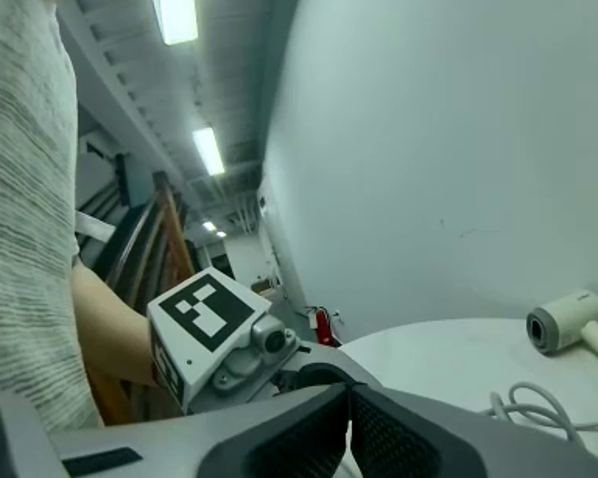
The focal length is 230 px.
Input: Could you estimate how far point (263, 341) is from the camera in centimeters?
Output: 16.3
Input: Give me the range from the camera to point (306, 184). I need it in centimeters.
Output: 158.8
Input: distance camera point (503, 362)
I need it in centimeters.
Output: 24.3
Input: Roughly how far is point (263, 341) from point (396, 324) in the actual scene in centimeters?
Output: 87.0
